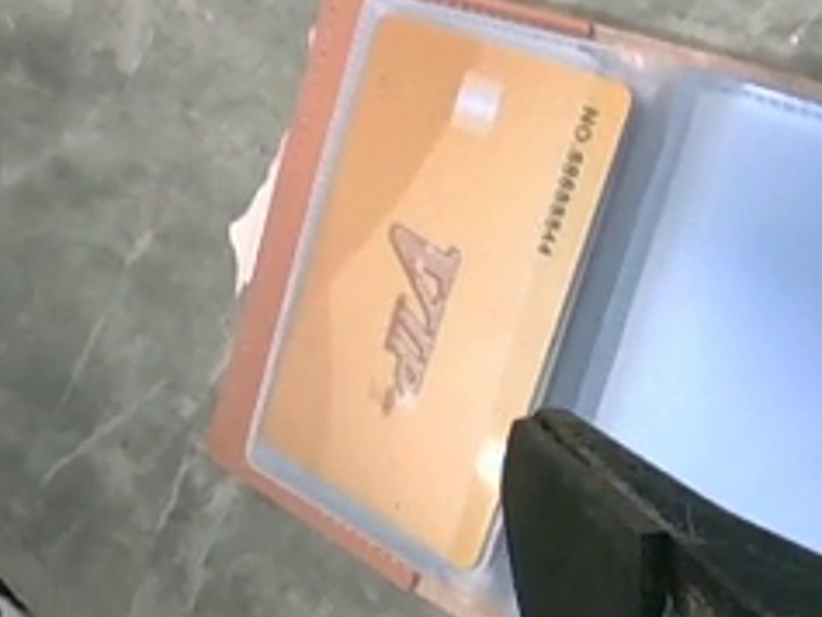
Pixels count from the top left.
- length (the gold credit card near [452, 227]): 86 mm
- the gold credit card near [452, 227] depth (from camera): 235 mm
